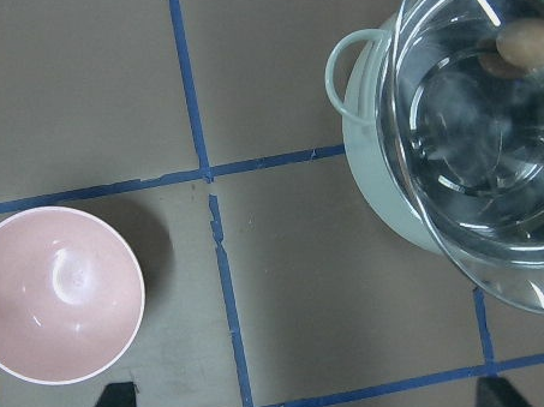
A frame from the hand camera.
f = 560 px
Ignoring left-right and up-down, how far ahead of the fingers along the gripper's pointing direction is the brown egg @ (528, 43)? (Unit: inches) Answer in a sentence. In the gripper's forward direction, the gap from the tips to the brown egg @ (528, 43) measures 11.0 in.
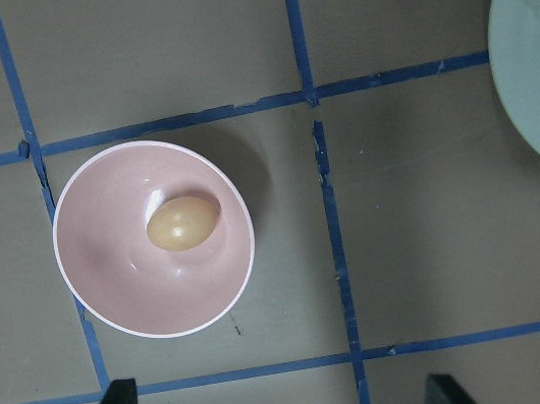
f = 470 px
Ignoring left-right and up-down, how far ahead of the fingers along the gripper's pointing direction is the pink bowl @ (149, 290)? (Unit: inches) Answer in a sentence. In the gripper's forward direction, the gap from the tips to the pink bowl @ (149, 290) measures 9.3 in.
